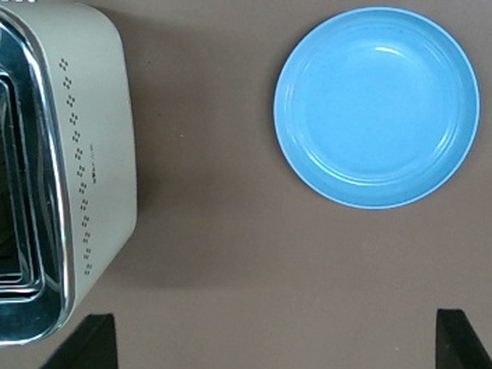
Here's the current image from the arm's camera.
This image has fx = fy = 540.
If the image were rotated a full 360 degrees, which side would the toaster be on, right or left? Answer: left
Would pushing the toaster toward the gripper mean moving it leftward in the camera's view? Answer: no
